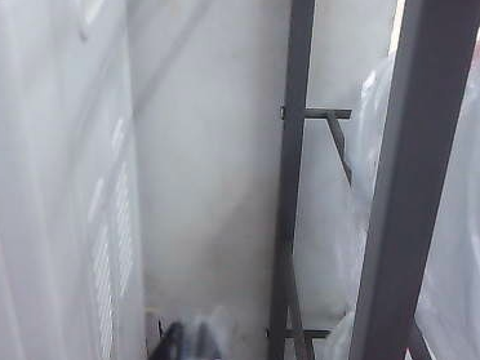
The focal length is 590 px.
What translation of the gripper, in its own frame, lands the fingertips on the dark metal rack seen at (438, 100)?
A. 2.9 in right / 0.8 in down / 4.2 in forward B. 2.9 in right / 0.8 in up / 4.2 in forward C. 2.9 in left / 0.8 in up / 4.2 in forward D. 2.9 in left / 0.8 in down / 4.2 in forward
A
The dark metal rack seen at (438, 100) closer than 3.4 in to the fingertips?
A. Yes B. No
B
